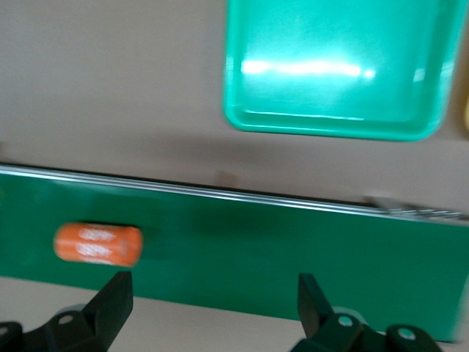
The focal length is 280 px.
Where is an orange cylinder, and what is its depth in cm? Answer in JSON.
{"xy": [97, 243], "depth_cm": 32.7}
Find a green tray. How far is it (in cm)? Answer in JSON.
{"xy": [359, 69], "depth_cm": 33.9}
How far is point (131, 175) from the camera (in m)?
0.402
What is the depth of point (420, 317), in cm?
33.6
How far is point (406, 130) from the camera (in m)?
0.334
